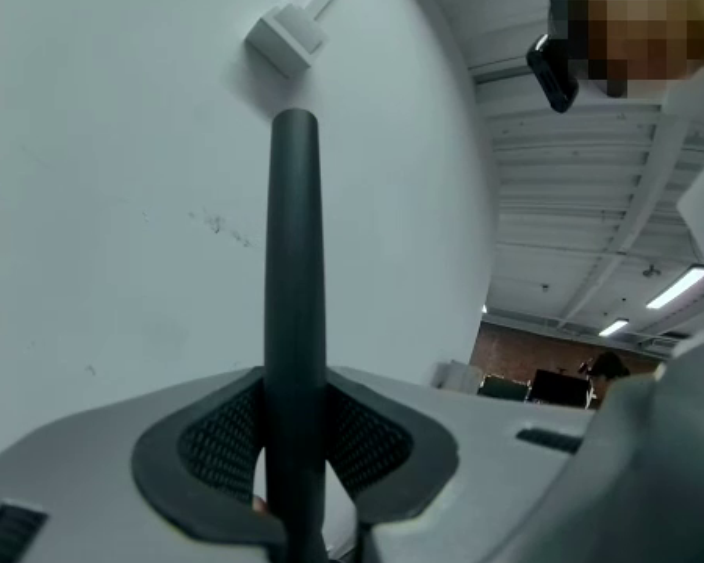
Of the point at (x=91, y=338) and the nozzle at (x=294, y=315), the more remote from the camera is the point at (x=91, y=338).
The z-distance from the camera to the point at (x=254, y=315) is 27.2 cm.
Checking the point at (x=415, y=251) against the point at (x=132, y=164), the farther from the camera turns out to be the point at (x=415, y=251).
Comparing the point at (x=354, y=71) with the point at (x=296, y=443), the object at greater depth is the point at (x=354, y=71).
The point at (x=254, y=315) lies at a distance from the nozzle at (x=294, y=315) of about 20.0 cm.
The point at (x=473, y=183) has a depth from the camera of 110.9 cm.
